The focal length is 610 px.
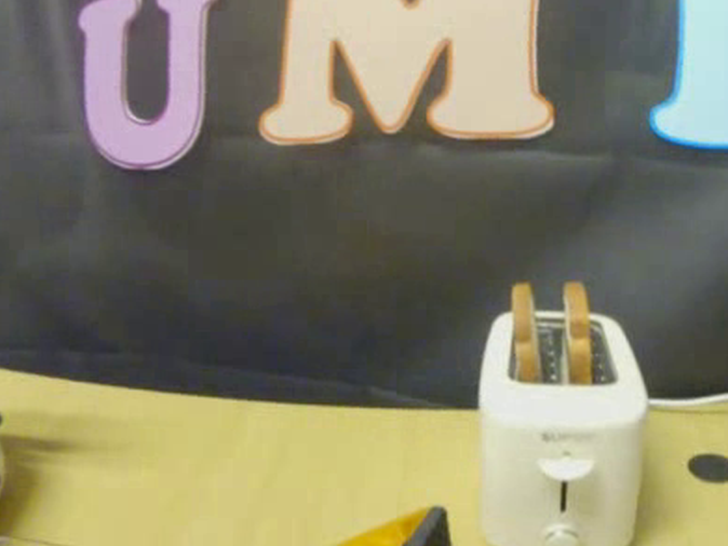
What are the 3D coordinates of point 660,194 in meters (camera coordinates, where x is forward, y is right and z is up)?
(0.677, 0.364, 0.114)

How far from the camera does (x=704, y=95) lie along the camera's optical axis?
0.635 metres

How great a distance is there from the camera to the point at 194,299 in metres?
0.894

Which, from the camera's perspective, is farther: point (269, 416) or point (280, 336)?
point (280, 336)

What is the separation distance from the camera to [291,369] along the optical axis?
2.966ft

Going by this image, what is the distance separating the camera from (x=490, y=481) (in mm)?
434

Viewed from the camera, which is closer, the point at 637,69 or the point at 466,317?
the point at 637,69

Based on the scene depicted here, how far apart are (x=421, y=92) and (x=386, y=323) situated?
13.88 inches

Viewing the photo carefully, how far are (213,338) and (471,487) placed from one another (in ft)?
1.650

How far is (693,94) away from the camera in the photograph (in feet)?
2.099

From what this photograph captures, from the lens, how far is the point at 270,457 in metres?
0.657

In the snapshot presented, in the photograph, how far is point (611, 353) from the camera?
476mm

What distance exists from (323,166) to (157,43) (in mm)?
349

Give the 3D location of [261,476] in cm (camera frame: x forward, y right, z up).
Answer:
(62.1, -12.8, -24.1)

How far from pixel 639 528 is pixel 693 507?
0.066 metres

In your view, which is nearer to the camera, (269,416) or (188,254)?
(269,416)

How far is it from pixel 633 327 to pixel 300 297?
46.0 cm

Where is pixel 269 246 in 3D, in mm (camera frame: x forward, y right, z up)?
(846, -137, 40)

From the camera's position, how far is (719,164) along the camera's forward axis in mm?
644

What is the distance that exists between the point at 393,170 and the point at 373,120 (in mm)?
81

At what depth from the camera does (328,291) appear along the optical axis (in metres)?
0.841
